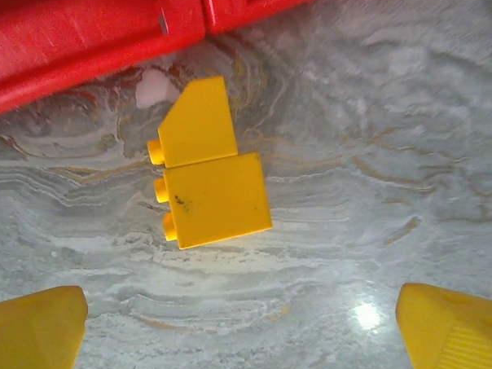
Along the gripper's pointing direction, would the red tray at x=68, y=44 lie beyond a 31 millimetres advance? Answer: yes
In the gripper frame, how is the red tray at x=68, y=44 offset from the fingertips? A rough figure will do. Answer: left by 0.06 metres; up by 0.07 metres; forward by 0.05 metres
